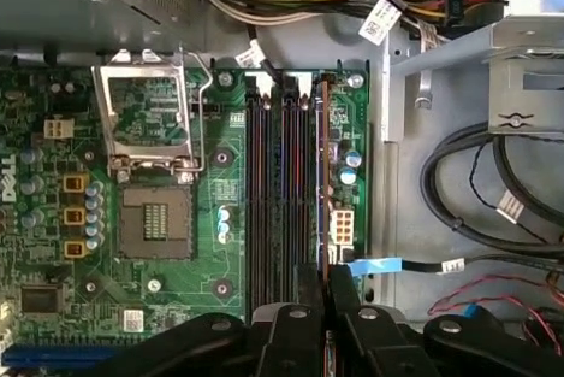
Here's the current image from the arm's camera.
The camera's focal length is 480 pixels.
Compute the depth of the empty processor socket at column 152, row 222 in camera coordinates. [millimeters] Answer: 268 mm
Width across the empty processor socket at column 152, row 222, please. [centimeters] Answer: 4.0 cm
